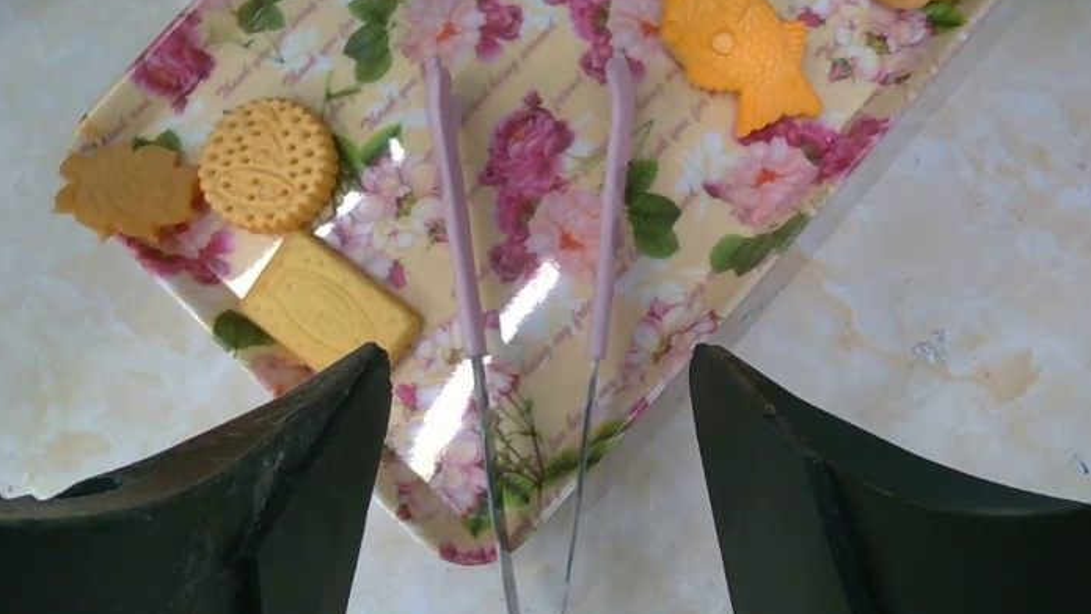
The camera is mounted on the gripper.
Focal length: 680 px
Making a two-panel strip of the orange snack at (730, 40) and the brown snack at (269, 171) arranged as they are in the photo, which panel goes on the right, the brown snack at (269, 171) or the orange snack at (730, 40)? The orange snack
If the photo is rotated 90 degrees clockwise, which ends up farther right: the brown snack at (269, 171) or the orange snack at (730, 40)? The orange snack
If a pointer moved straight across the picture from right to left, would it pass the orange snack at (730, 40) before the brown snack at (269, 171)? Yes
